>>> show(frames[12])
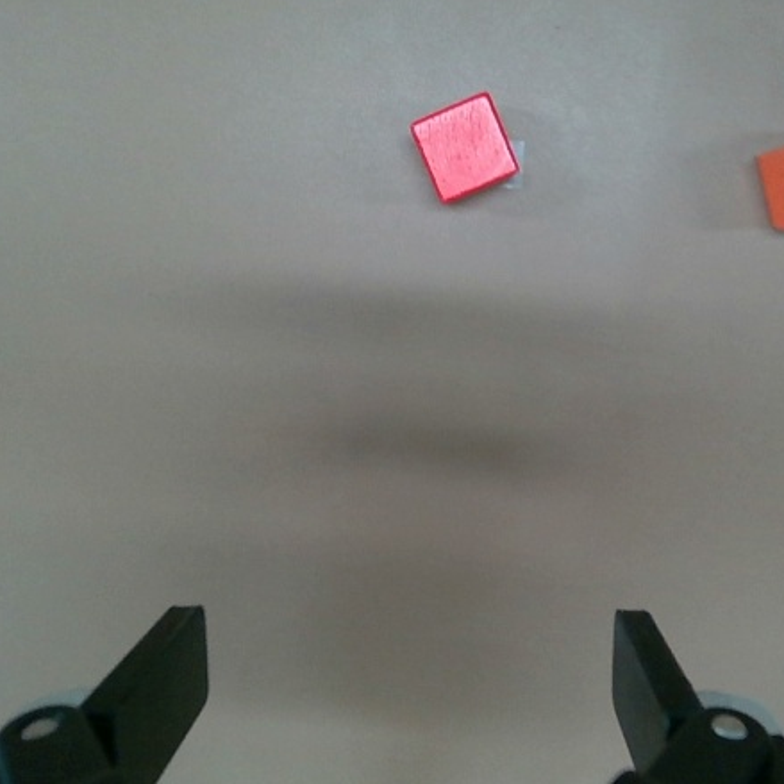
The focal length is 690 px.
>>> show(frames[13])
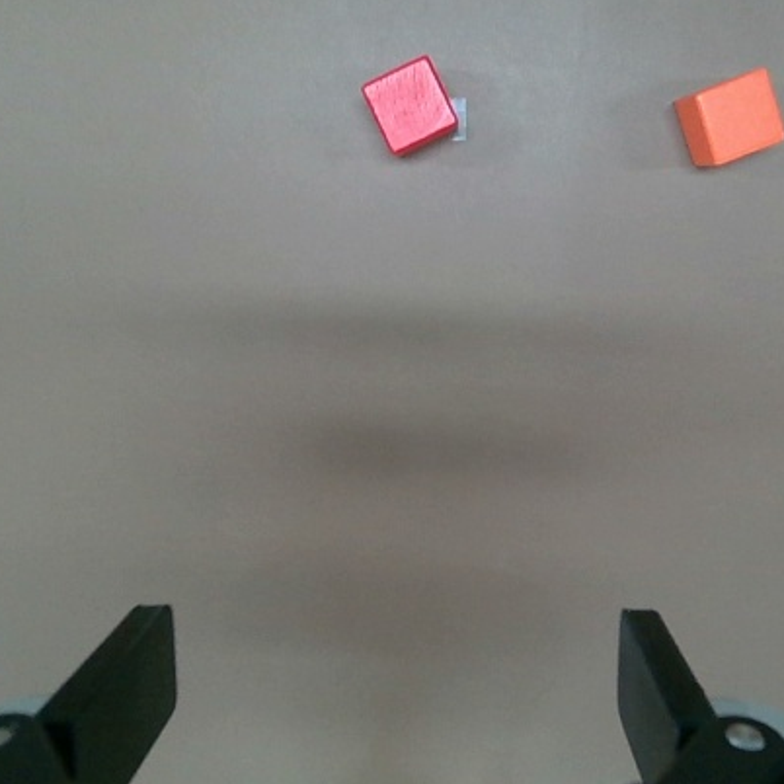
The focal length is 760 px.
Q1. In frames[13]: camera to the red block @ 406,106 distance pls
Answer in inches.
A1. 19.4 in

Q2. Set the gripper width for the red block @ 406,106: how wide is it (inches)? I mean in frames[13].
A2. 2.0 in

